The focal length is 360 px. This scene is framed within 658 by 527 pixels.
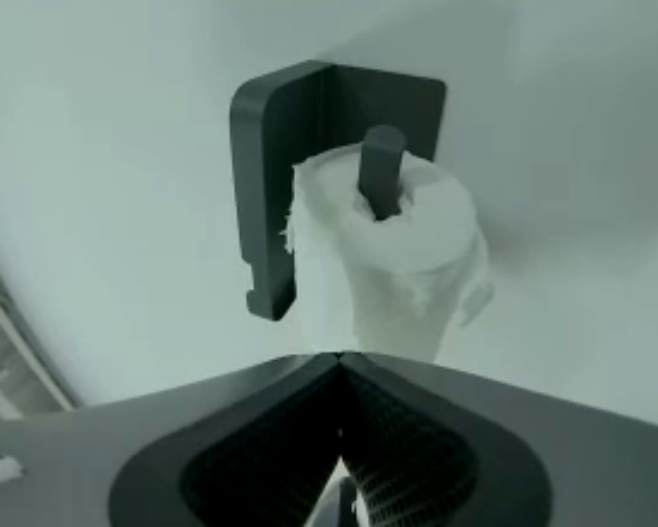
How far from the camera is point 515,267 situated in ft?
0.89

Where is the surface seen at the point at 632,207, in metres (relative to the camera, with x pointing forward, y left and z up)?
(0.205, -0.210, 0.027)

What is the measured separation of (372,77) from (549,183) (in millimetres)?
139

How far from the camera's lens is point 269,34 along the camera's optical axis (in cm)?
20.0

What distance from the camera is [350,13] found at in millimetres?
179

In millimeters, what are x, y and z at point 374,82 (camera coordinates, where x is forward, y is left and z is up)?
(202, -28, 110)

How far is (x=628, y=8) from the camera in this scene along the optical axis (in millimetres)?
126

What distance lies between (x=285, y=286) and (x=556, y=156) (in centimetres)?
20.2

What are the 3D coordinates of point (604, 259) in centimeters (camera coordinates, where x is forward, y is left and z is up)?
(24.1, -21.0, -0.8)

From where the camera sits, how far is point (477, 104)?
0.644 ft

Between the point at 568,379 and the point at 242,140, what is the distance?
0.38 metres

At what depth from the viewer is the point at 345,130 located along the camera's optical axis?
22.6cm

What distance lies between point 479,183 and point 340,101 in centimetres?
11.1

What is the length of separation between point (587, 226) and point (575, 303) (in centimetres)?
8.1

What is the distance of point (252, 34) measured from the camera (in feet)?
0.67

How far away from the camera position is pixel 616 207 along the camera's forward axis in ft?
0.69

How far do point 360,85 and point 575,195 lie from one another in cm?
16.5

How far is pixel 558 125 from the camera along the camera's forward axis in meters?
0.19
